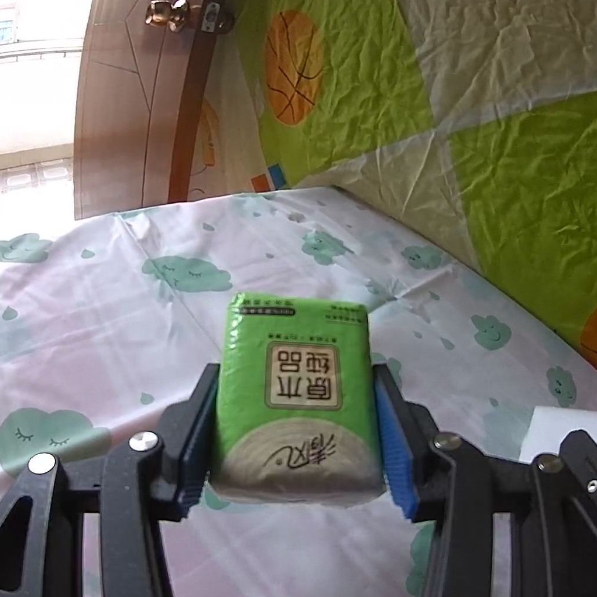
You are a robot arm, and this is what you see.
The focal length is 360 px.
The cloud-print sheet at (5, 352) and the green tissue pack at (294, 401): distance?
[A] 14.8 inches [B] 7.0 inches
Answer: B
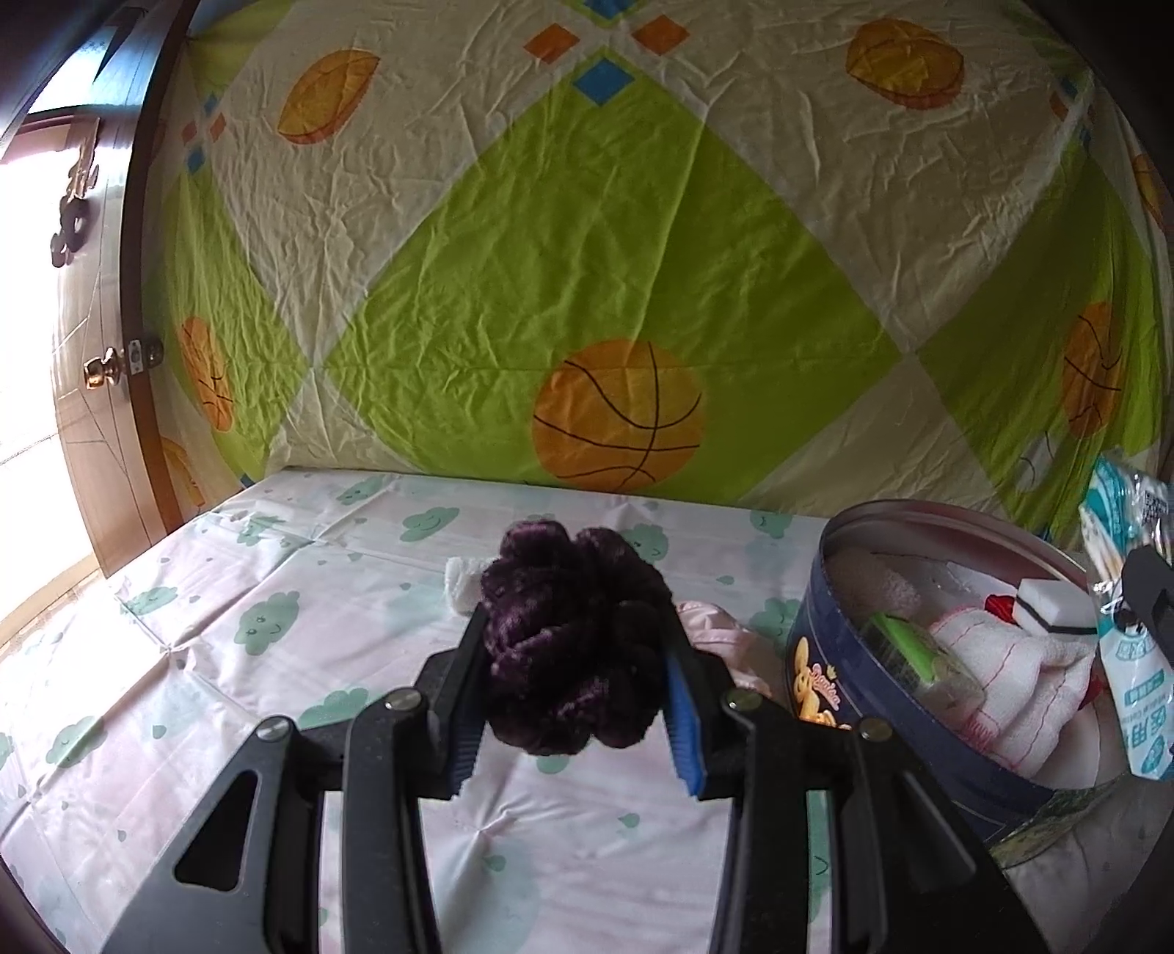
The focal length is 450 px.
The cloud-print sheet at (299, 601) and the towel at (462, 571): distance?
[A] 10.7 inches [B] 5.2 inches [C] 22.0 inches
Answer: B
